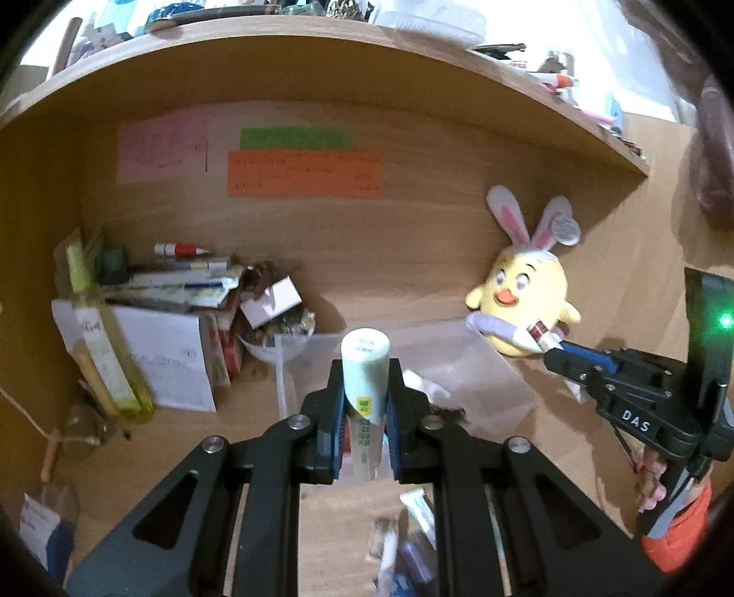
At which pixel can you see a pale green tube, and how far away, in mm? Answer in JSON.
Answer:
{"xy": [364, 362], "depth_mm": 87}

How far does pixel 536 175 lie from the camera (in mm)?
413

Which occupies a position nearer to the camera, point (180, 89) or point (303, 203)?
point (180, 89)

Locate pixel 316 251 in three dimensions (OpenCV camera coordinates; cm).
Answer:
(-7.1, -6.6, 39.3)

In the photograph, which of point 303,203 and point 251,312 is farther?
point 303,203

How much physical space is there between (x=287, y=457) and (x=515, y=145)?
513 millimetres

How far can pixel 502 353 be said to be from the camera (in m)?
0.44

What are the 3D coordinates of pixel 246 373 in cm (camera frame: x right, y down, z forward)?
(-16.2, 10.2, 34.7)

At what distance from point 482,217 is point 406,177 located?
15.7cm

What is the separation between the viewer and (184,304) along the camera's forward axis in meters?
0.24

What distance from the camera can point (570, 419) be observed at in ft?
1.00

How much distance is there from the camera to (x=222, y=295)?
0.26 meters

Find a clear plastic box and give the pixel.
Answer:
(481, 385)

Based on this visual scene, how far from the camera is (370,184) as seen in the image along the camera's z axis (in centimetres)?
36.7

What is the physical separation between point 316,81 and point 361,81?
45mm

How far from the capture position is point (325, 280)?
0.42 m

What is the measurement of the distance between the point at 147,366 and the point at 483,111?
47.6 centimetres

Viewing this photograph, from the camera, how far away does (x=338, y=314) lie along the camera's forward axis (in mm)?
451

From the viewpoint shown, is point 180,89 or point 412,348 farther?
point 412,348
